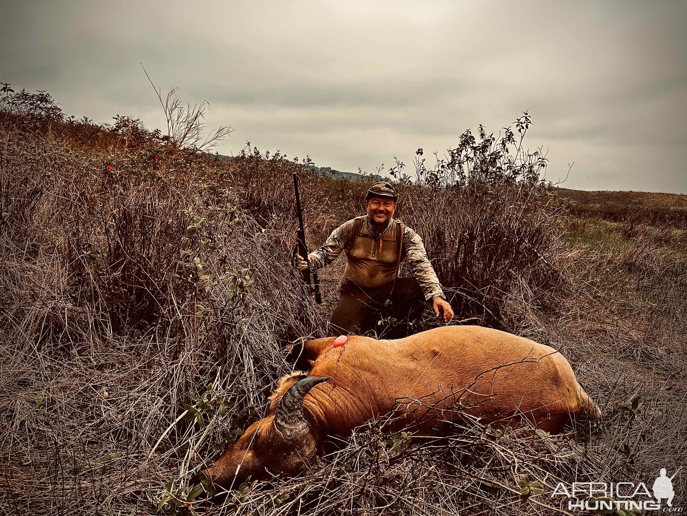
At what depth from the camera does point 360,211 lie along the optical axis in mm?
8359

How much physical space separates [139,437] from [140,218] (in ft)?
6.09

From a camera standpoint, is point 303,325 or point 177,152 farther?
point 177,152

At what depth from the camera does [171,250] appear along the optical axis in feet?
11.3

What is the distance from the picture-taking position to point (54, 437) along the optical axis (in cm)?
240

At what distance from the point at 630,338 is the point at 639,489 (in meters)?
2.62

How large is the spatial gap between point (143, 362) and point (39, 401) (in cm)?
66

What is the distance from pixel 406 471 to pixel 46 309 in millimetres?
3186

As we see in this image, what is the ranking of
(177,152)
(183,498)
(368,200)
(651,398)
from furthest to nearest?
(177,152) → (368,200) → (651,398) → (183,498)

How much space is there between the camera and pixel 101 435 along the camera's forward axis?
2.53 metres

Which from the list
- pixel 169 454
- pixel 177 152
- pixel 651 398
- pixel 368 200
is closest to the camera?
pixel 169 454

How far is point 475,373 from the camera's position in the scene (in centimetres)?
249

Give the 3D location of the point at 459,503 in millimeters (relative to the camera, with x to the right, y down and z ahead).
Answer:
(672, 1416, 2221)

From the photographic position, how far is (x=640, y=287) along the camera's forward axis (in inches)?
230

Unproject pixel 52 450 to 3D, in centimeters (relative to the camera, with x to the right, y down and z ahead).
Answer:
(-173, 114, 228)

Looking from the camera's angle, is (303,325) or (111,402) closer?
(111,402)

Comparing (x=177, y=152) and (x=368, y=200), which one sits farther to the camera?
(x=177, y=152)

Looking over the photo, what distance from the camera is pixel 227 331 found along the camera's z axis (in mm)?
3018

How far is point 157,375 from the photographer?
2.83m

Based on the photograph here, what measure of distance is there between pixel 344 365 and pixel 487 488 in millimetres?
1128

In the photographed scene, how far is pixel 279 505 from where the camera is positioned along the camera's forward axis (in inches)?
82.4

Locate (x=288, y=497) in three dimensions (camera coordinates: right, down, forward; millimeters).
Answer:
(-303, 1329, 2133)

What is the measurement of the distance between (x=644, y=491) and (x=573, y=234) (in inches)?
356
